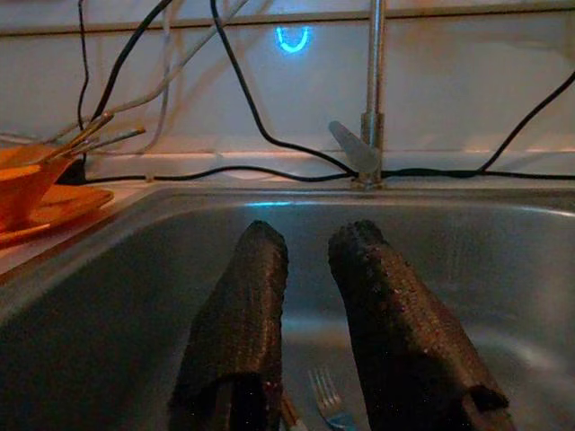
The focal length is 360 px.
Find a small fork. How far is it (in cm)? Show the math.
Position in the image: (328, 400)
Opposite edges: (318, 409), (340, 397)
Size in the image = sqrt((340 - 318)^2 + (409 - 397)^2) = 25 px
Actual size: about 2.5 cm
Distance = focal length * actual size / size in the image = 360 * 2.5 / 25 = 36.0 cm
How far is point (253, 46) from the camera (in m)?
0.449
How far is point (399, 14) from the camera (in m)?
0.415
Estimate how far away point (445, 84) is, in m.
0.445
